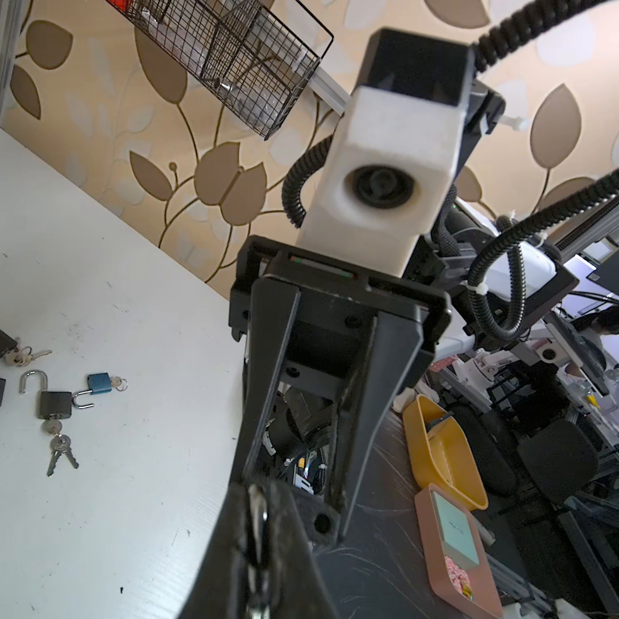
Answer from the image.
Question: What's the forward offset of the blue padlock at pixel x=102, y=381 from the fingertips along the tool axis? I need it in millimeters. Tell me briefly.
Answer: Around 302 millimetres to go.

